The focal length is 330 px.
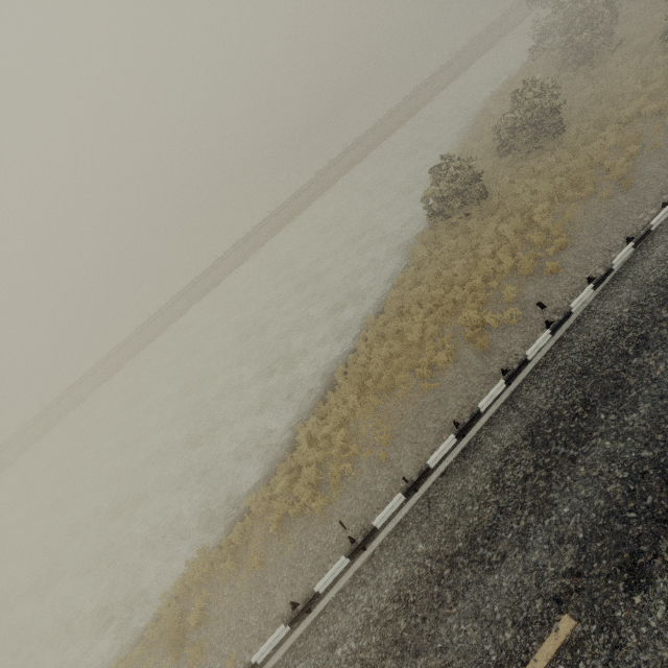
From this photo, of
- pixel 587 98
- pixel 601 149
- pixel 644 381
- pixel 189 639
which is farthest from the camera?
pixel 587 98

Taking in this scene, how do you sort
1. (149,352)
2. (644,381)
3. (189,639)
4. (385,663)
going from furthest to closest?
(149,352) > (189,639) > (644,381) > (385,663)

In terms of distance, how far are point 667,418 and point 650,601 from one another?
357 cm

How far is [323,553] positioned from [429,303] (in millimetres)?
9670

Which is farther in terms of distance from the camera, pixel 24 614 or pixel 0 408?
pixel 0 408

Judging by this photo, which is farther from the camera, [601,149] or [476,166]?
[476,166]

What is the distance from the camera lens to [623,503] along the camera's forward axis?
6594 mm

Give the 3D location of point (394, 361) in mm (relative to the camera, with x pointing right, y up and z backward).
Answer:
(2285, -1053, -12719)

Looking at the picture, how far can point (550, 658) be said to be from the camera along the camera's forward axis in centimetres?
579

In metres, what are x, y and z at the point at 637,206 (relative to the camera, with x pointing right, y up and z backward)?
(10.55, 4.45, -11.62)

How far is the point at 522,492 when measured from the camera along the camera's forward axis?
7.64m

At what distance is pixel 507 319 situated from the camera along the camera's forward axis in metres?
11.0

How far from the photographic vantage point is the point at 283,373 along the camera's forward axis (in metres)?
17.2

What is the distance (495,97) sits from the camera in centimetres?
2581

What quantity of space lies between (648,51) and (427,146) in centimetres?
1325

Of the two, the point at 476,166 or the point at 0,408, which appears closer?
the point at 476,166

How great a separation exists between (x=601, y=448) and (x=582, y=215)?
9506 millimetres

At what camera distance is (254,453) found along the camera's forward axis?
561 inches

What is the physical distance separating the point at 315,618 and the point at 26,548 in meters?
21.7

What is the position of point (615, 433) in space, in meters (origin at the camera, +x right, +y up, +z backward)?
(6.25, -2.22, -7.43)

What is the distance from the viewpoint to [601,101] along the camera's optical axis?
55.3ft
